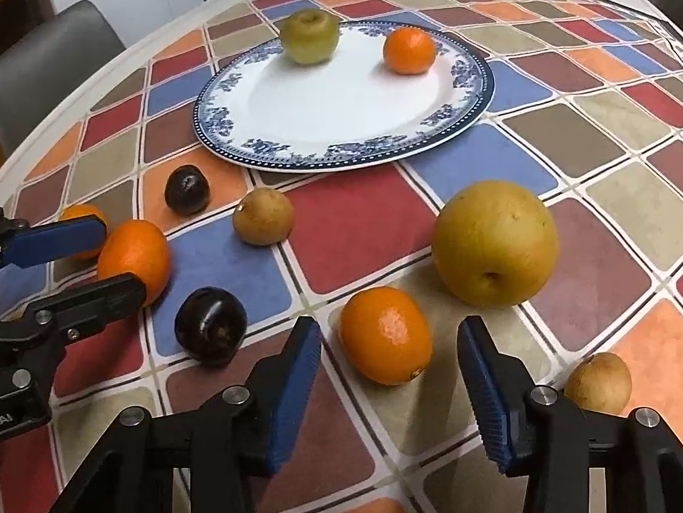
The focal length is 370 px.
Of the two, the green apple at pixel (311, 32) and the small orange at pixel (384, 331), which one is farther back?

The green apple.

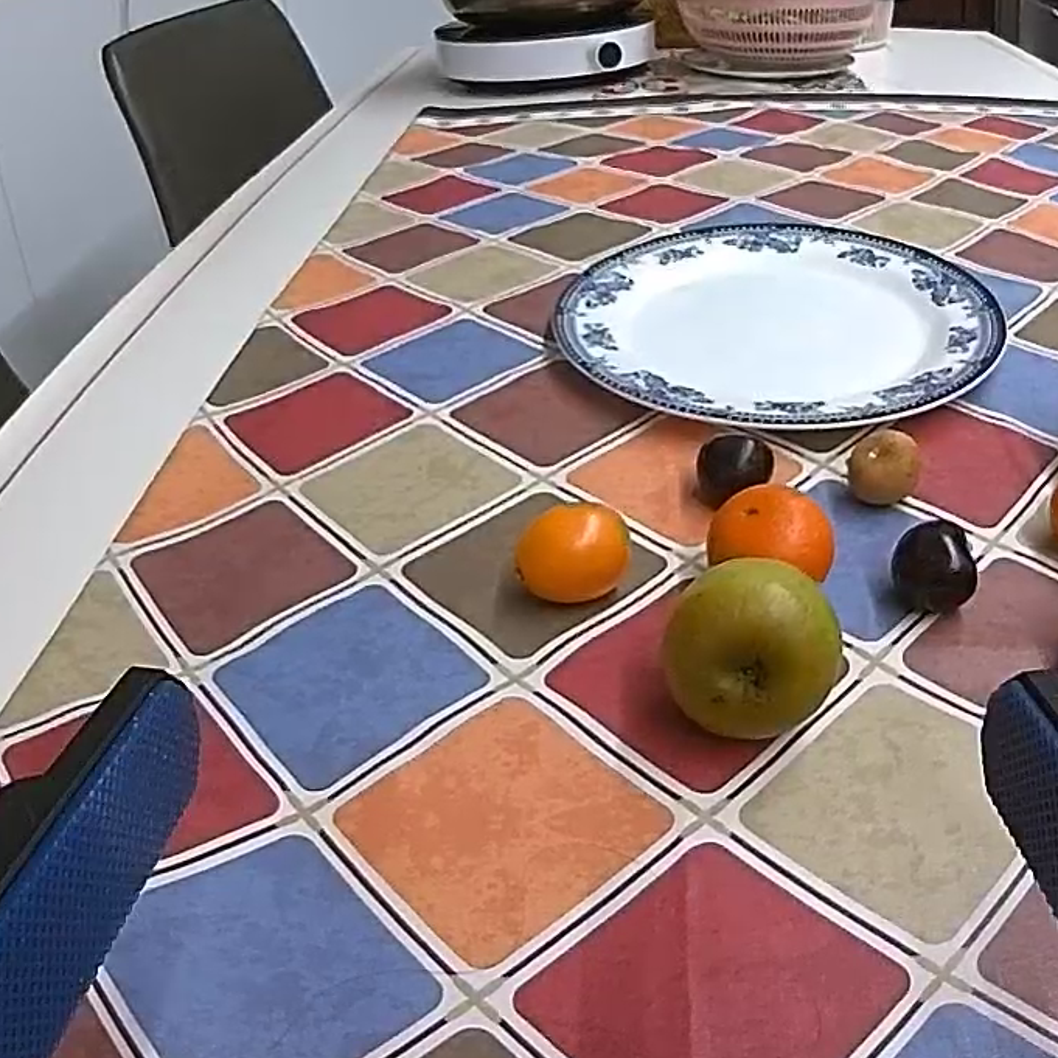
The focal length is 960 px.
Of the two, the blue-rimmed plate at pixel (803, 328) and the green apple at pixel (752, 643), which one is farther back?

The blue-rimmed plate.

